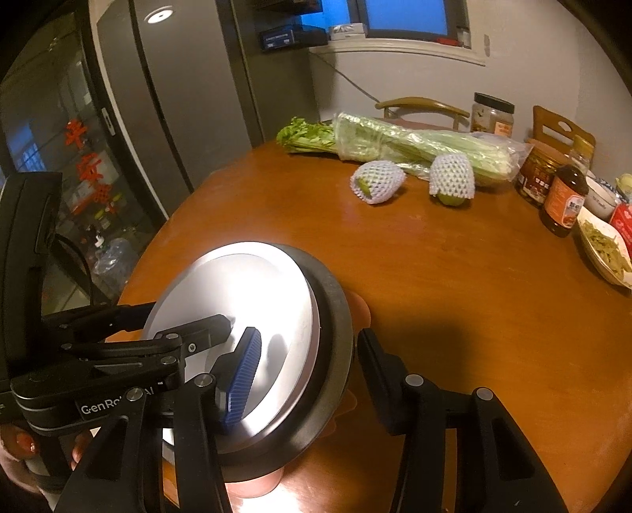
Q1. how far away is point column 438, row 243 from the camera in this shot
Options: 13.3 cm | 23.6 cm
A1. 23.6 cm

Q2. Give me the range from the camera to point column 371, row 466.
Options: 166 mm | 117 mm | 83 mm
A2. 117 mm

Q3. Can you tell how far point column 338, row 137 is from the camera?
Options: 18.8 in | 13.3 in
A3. 13.3 in

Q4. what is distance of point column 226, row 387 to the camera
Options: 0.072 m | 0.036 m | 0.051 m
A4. 0.072 m

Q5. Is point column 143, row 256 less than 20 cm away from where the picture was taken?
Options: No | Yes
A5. No

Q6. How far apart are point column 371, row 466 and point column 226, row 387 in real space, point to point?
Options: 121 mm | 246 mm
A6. 121 mm

